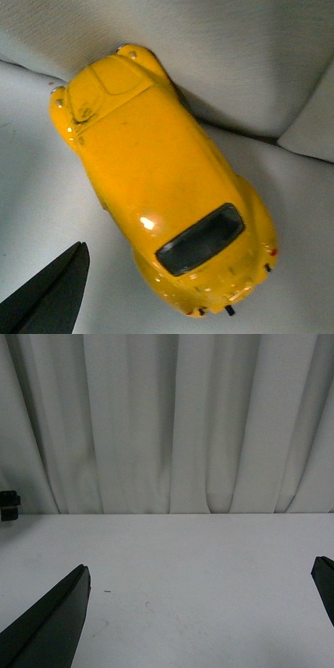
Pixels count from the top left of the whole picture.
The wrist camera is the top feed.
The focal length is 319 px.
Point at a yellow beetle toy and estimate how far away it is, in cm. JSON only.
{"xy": [168, 197], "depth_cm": 8.9}
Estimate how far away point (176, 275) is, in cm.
8.7
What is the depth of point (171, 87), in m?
0.105
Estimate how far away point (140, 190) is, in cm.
9.0
